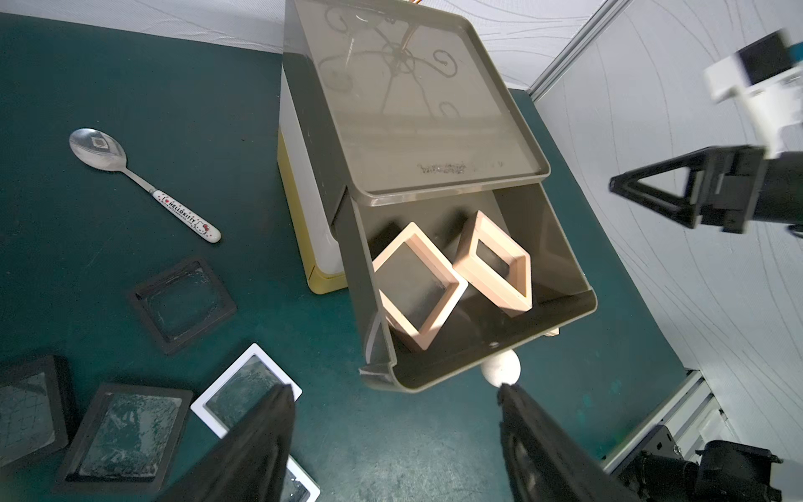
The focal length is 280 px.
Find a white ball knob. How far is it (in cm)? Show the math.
Pixel: (500, 368)
Edges: (485, 378), (519, 362)
Size in pixels = √((519 − 485)² + (378 − 362)²) = 38 px
Physical size ≈ 2.7 cm
Depth = focal length × physical size / size in pixels = 280 × 2.7 / 38 = 19.9 cm
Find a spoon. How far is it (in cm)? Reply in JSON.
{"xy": [93, 145], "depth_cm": 29.6}
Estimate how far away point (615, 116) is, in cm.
65.2
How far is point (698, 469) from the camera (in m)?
0.382
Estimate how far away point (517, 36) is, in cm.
62.7
